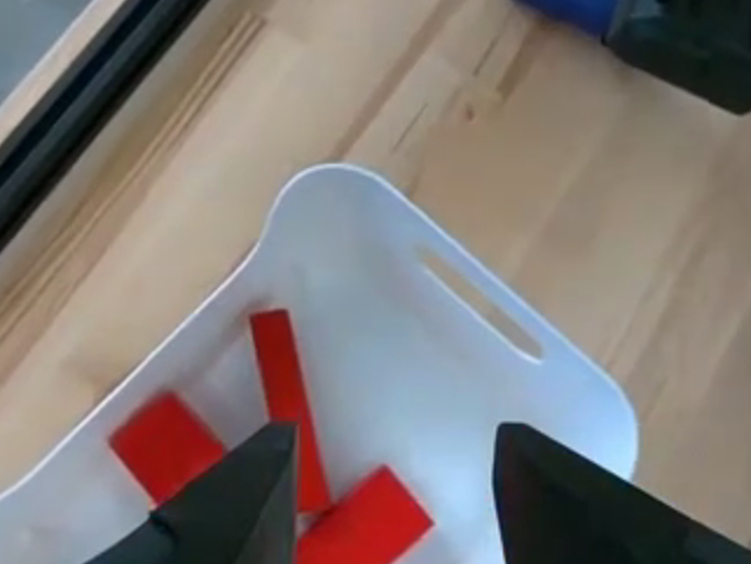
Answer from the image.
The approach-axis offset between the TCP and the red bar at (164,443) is 15 centimetres.
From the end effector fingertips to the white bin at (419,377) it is 20 centimetres.
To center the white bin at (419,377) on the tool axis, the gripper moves 2 centimetres right and 7 centimetres down.
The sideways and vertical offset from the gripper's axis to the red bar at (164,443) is 7 centimetres left and 8 centimetres down.
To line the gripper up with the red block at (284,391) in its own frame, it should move 3 centimetres left and 7 centimetres down.
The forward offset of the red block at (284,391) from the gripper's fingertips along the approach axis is 18 centimetres.
